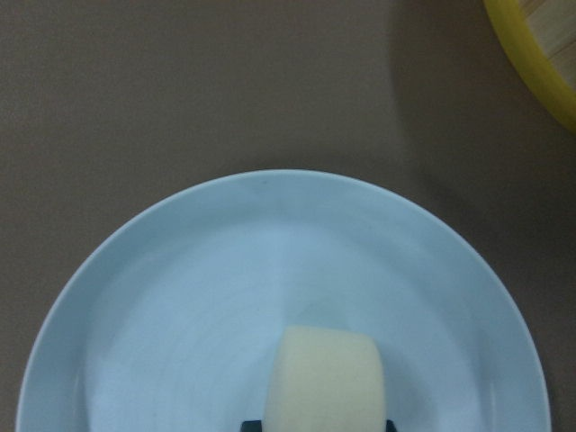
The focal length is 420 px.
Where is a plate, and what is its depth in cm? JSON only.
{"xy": [269, 260], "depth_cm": 16.8}
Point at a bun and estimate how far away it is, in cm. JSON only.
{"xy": [326, 378], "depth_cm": 13.1}
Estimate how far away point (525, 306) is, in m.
0.171
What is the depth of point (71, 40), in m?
0.176
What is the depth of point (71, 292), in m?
0.148
